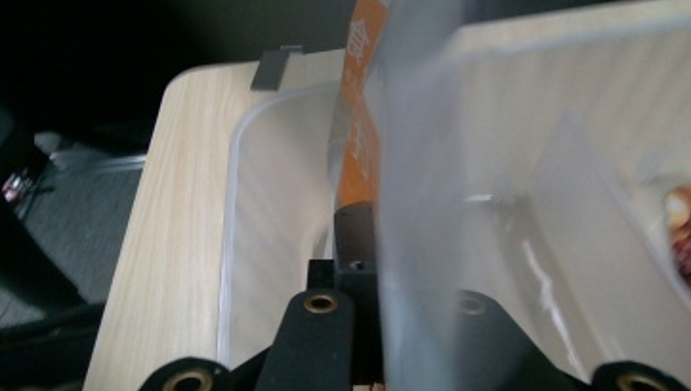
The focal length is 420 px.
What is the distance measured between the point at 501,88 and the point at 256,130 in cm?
10.4

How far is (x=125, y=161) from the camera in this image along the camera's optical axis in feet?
3.906

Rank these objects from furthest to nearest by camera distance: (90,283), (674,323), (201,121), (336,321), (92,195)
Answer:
(92,195), (90,283), (201,121), (674,323), (336,321)

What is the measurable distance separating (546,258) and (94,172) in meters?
1.285

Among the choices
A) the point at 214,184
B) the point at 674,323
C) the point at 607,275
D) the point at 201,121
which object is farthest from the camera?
the point at 201,121

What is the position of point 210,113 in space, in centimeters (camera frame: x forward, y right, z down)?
(30.1, -9.9, -6.0)

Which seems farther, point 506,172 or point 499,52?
point 506,172

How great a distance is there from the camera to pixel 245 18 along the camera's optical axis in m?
0.755

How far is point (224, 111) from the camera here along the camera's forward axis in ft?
0.988

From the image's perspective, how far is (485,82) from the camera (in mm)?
177

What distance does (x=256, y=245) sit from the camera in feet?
0.498

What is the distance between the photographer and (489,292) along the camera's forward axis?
206 millimetres

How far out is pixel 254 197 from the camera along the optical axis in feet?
0.511

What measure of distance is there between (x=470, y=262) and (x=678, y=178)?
0.120 metres

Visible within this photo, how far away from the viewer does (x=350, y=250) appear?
8.5 cm

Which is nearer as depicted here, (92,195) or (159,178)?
(159,178)

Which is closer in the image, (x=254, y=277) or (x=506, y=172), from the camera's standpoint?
(x=254, y=277)

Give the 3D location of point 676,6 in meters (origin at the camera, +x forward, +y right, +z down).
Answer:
(0.311, 0.237, -0.136)

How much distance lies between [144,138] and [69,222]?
303mm

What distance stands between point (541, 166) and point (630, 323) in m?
0.083

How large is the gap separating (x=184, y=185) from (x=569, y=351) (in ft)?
0.760

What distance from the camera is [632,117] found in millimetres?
199

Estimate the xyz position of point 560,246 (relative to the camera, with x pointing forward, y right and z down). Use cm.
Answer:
(21.4, 10.9, 2.6)
